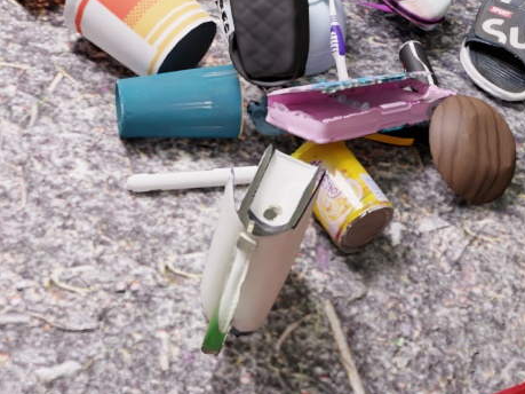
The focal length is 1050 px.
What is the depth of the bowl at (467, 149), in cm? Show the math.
Opposite edges: (470, 96), (471, 204)
Real size across the view ≈ 11.4 cm
Apparent size = √((471 − 470)² + (204 − 96)²) = 108 px
Depth = focal length × real size ÷ apparent size = 1050 × 11.4 ÷ 108 = 110.8 cm
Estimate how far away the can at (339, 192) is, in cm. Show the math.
Opposite edges: (304, 143), (374, 239)
Real size across the view ≈ 11.7 cm
Apparent size = √((374 − 304)² + (239 − 143)²) = 119 px
Depth = focal length × real size ÷ apparent size = 1050 × 11.7 ÷ 119 = 103.2 cm
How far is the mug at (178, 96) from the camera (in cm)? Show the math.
Opposite edges: (115, 101), (241, 101)
Real size across the view ≈ 12.9 cm
Apparent size = 241 − 115 = 126 px
Depth = focal length × real size ÷ apparent size = 1050 × 12.9 ÷ 126 = 107.5 cm
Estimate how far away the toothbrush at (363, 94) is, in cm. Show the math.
Opposite edges: (328, 98), (425, 84)
Real size across the view ≈ 10.9 cm
Apparent size = √((425 − 328)² + (98 − 84)²) = 98 px
Depth = focal length × real size ÷ apparent size = 1050 × 10.9 ÷ 98 = 116.8 cm
